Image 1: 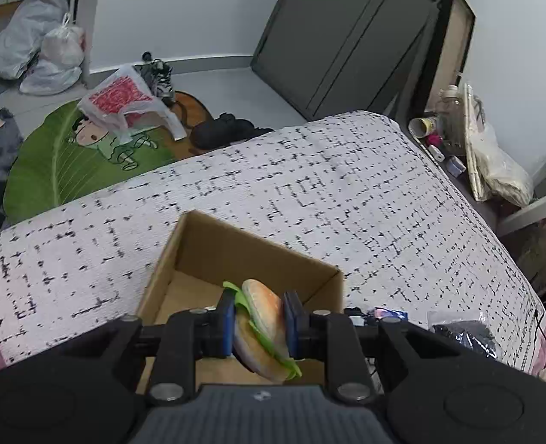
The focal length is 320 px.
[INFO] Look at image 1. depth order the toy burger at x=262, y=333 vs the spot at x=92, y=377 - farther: The toy burger at x=262, y=333
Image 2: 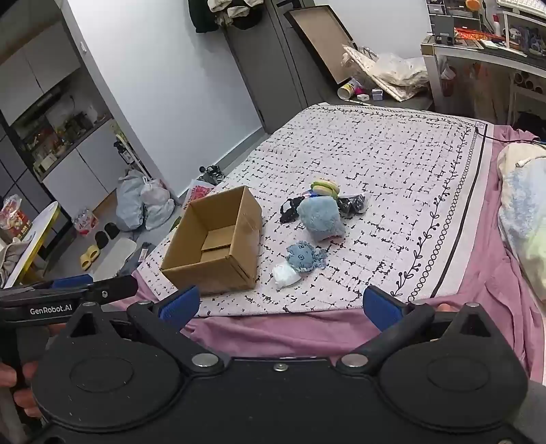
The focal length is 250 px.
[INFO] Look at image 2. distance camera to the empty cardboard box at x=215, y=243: 56.5 cm
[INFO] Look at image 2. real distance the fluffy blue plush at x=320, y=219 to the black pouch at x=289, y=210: 13.5 cm
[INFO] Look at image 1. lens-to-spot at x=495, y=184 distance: 76.2 cm
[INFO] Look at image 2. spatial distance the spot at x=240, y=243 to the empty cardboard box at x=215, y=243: 16.1 cm
